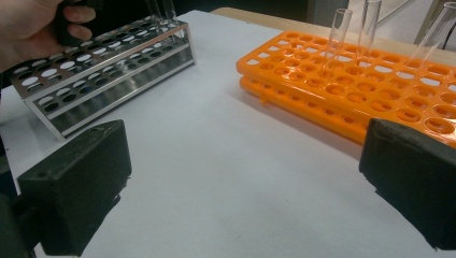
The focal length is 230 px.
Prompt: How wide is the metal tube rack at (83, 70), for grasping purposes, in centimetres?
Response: 10.8 cm

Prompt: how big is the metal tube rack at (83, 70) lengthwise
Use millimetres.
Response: 236 mm

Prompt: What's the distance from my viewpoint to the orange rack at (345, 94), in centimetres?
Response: 23.5 cm

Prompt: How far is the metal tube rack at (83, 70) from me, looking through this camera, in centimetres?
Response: 29.5 cm

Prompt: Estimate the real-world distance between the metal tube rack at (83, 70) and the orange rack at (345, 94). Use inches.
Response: 12.3 in

